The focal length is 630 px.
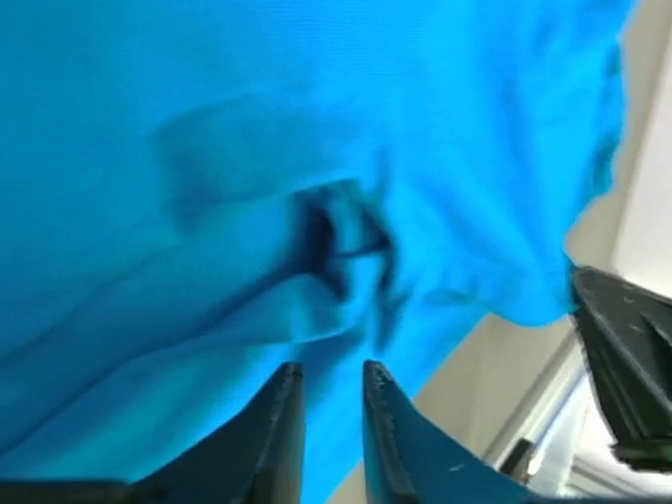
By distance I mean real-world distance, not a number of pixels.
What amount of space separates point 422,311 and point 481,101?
0.072 metres

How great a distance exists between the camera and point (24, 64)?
0.286ft

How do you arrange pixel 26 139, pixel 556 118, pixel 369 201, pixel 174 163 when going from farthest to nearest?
pixel 556 118
pixel 369 201
pixel 174 163
pixel 26 139

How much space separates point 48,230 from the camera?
0.098 m

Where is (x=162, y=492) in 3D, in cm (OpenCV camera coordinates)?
(-2.0, 2.8, 6.9)

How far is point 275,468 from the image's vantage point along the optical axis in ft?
0.268

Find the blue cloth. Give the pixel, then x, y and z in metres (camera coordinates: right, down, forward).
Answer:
[48,152], at (-0.043, -0.015, 0.094)

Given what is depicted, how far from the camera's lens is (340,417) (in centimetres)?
19.4

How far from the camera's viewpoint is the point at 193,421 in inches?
5.62

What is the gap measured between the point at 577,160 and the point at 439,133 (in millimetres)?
139

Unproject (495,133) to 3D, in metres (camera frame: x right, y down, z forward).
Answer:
(0.051, -0.038, 0.203)

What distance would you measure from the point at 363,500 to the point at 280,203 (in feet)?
0.555

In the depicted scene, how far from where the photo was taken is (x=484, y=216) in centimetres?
20.3

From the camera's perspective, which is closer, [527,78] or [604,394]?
[527,78]

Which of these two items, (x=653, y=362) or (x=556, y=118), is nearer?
(x=556, y=118)

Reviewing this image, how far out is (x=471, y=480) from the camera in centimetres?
7.6

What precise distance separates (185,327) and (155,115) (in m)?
0.047

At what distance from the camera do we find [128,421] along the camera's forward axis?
0.412ft
